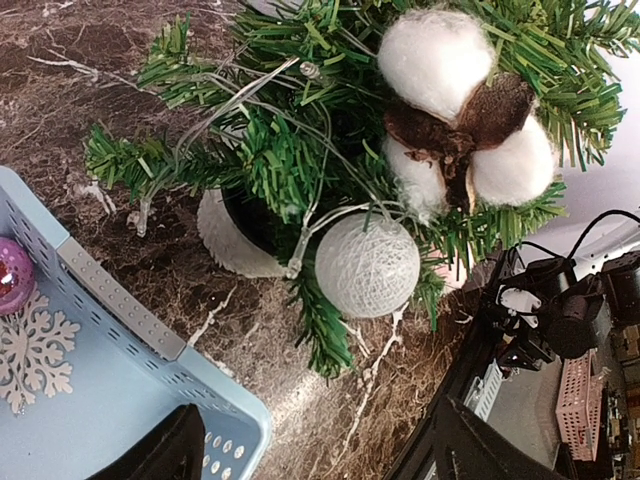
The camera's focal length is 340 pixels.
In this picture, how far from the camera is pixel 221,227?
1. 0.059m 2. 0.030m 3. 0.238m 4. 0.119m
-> 3. 0.238m
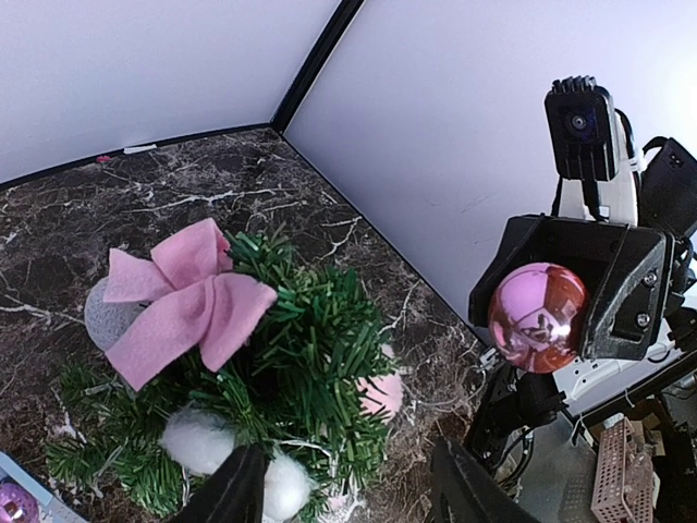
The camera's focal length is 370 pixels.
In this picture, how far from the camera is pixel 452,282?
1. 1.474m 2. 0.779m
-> 2. 0.779m
